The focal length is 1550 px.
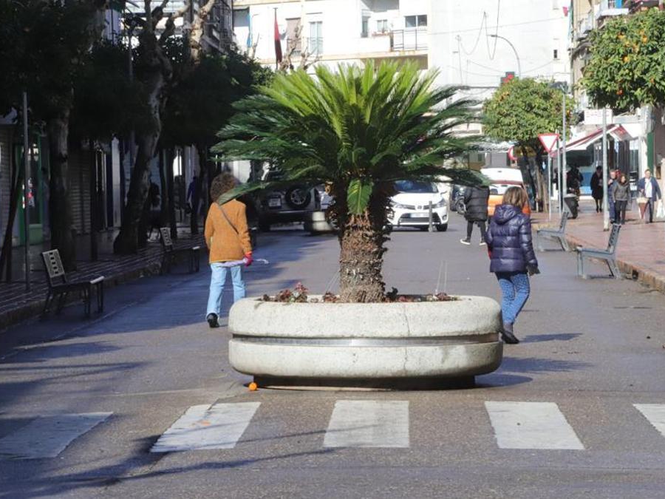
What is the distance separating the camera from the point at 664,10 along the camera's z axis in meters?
27.9

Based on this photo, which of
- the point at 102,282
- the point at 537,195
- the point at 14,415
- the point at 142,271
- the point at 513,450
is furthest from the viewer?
the point at 537,195

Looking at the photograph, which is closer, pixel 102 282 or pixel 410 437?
pixel 410 437

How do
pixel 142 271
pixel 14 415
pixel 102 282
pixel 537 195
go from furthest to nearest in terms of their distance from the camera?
pixel 537 195
pixel 142 271
pixel 102 282
pixel 14 415

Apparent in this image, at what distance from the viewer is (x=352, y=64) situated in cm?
1173

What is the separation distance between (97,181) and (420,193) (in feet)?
36.2

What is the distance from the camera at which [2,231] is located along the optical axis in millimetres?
39506

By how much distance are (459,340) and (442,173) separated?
1.46 meters

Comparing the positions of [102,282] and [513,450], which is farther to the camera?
[102,282]

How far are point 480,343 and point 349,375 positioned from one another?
3.35 ft

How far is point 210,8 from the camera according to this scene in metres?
35.0

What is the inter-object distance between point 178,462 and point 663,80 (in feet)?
65.6

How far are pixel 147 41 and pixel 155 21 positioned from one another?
18.8 inches

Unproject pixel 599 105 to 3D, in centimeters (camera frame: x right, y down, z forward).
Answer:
(499, -269, 2883)

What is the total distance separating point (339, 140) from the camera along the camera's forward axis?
1160cm

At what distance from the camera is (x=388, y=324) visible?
1096 centimetres

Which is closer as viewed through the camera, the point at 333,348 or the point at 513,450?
the point at 513,450

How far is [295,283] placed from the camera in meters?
24.5

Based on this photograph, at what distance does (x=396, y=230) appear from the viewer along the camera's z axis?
45282 mm

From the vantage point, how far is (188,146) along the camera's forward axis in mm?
49456

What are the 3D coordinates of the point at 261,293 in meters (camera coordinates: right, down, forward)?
(-1.02, 0.63, 22.43)

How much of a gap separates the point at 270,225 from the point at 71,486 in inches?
1620

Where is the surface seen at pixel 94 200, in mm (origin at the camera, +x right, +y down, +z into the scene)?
(-5738, -1175, 37416)
